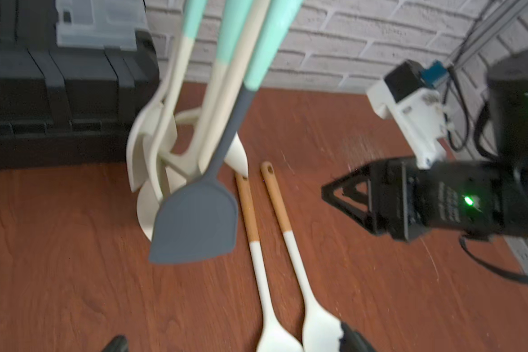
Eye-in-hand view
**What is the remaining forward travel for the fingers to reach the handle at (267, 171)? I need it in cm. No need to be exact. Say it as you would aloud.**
Forty-one centimetres

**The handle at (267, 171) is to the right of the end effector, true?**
Yes

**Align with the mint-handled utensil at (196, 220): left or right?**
Left

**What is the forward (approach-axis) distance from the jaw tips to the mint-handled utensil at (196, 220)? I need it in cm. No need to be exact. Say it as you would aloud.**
Nineteen centimetres

